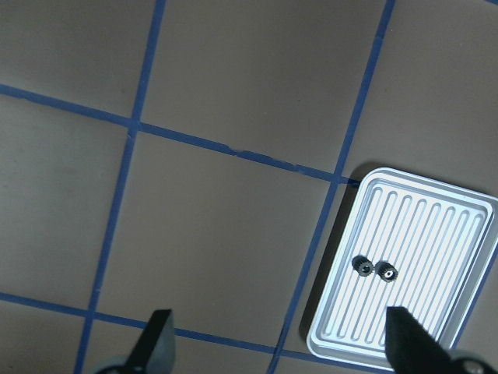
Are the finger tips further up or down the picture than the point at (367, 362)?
In the picture, the finger tips appear further up.
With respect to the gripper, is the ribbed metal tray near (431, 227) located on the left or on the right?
For the ribbed metal tray near (431, 227), it's right.
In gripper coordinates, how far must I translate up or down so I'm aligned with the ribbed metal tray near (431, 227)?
Go 2.6 cm down.
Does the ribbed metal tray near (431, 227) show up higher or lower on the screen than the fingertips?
In the picture, the ribbed metal tray near (431, 227) appears higher than the fingertips.
